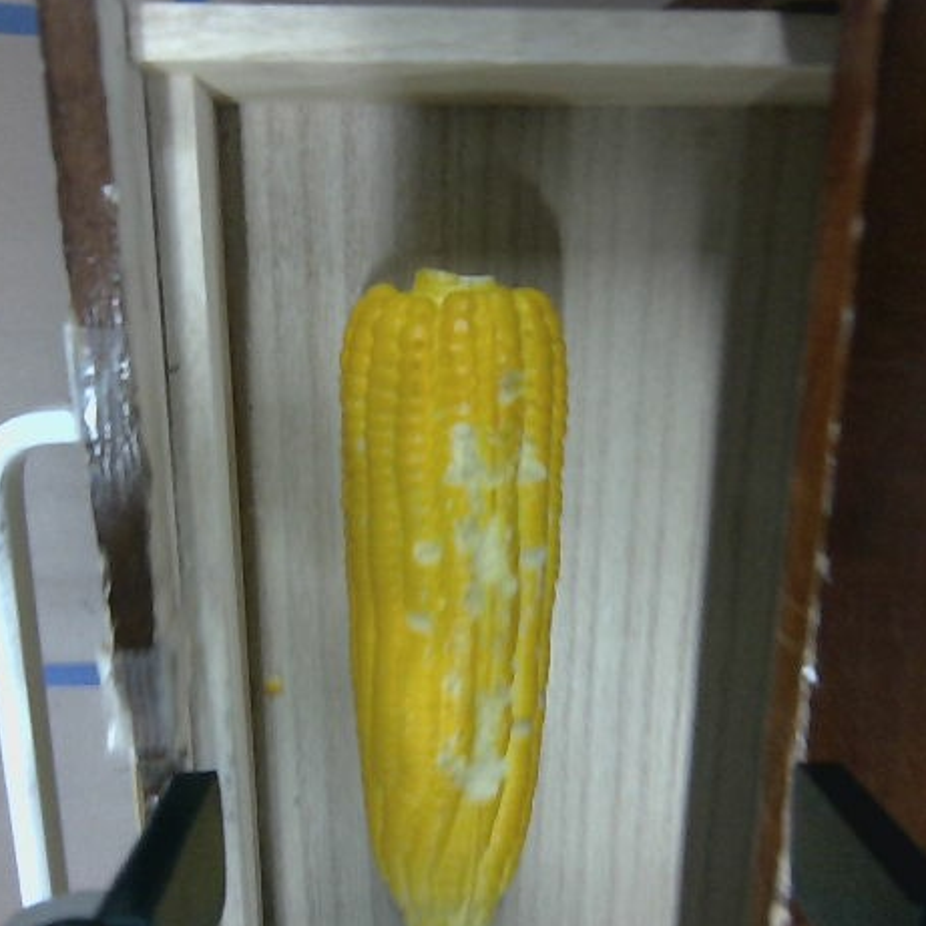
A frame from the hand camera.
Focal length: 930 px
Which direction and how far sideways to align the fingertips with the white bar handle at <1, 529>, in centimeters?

Roughly 10.5 cm to the left for the white bar handle at <1, 529>.

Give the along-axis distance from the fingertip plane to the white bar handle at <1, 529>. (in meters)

Approx. 0.046 m.

